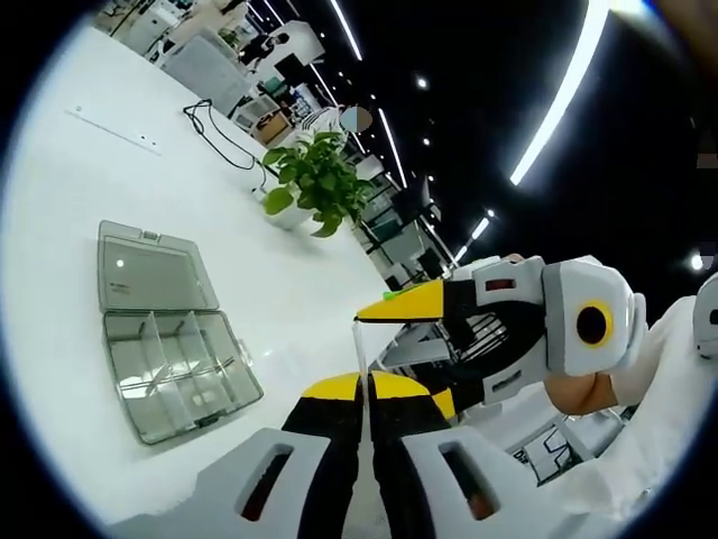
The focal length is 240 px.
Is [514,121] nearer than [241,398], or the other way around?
[241,398]

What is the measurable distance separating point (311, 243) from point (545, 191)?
10.698 feet

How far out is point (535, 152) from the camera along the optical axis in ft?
5.221

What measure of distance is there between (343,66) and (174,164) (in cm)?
564.6

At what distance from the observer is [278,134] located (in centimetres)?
400.1

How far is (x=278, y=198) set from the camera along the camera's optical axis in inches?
23.31

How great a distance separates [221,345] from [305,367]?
0.621 feet

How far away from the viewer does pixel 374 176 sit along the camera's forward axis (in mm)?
5633

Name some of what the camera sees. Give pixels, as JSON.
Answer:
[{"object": "box", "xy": [169, 372]}]

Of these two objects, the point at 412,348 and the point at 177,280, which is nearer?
the point at 177,280

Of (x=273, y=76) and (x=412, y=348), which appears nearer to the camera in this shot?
(x=412, y=348)

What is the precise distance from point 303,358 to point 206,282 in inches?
8.92

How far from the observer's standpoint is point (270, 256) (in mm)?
532

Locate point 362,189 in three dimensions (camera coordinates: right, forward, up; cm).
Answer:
(-0.5, 68.9, 23.9)

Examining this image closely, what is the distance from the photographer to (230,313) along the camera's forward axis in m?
0.312

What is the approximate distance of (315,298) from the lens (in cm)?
61.3

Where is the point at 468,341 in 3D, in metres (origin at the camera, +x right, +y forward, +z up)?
(1.672, 3.419, -1.186)

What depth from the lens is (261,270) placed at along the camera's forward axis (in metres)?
0.463
